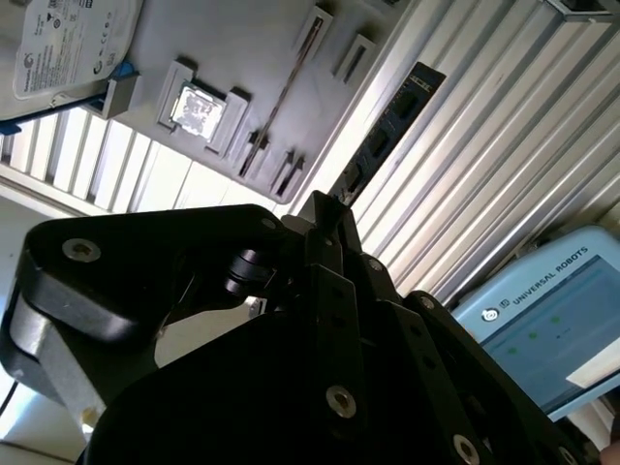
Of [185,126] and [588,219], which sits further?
[588,219]

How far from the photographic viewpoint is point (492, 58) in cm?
29.7

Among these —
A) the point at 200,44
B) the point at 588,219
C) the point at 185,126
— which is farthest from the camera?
the point at 588,219

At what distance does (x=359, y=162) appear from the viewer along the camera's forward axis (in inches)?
5.77

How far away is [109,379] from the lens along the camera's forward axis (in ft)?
0.21

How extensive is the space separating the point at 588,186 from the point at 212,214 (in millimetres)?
376

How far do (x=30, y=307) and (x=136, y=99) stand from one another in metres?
0.29

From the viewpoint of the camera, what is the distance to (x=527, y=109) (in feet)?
1.03

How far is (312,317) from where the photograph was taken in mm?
79

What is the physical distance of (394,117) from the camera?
0.13 metres

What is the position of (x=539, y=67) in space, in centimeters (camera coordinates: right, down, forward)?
(18.1, -13.0, 29.9)

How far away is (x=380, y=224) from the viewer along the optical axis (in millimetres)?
375

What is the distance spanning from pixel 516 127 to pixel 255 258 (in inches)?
12.12

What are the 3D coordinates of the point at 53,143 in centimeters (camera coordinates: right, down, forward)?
(-23.2, -8.0, 34.4)

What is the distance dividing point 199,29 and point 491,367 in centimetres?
29.7

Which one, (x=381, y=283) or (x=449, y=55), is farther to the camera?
(x=449, y=55)

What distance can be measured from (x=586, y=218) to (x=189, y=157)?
377 millimetres

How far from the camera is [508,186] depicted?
0.35 m

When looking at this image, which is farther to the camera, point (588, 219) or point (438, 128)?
point (588, 219)

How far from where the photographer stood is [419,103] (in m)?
0.13

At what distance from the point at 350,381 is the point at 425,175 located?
12.11 inches

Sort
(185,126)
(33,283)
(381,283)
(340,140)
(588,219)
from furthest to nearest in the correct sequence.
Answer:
(588,219), (340,140), (185,126), (381,283), (33,283)

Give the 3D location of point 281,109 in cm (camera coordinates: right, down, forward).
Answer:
(-2.3, -10.1, 31.6)
